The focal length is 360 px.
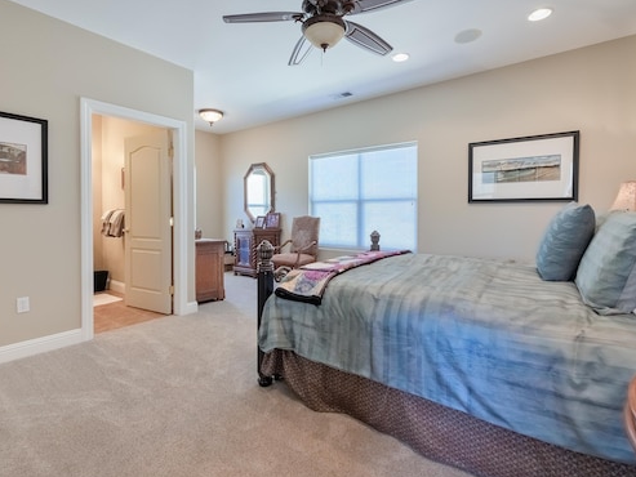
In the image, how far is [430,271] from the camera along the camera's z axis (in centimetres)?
239

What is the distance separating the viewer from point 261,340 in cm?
222

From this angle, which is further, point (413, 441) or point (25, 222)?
point (25, 222)

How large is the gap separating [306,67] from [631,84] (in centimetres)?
306

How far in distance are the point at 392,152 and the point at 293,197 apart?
187cm

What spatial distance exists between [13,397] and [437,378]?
97.8 inches

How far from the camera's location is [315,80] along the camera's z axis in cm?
424

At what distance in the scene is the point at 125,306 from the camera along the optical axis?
169 inches

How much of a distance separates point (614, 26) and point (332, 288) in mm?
3427

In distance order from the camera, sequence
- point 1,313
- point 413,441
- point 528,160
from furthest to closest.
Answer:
point 528,160 → point 1,313 → point 413,441

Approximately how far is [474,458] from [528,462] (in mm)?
211

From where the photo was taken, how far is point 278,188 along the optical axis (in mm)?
6134

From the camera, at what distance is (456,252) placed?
4303 millimetres

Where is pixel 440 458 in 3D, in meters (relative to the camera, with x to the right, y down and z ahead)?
(0.56, 1.00, 1.66)

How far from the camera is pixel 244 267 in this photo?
6.25m

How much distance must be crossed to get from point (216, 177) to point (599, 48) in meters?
5.95

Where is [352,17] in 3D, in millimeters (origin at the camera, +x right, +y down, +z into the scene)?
(292, -1878, 2985)

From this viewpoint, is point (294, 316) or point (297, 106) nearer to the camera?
point (294, 316)

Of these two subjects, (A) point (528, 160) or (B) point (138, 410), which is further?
(A) point (528, 160)

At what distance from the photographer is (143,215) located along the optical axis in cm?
407

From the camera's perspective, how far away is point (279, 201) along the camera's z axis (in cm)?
614

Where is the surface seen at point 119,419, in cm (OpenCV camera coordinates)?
(-109, 99, 194)

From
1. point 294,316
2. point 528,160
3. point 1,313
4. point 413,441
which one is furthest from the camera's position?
point 528,160
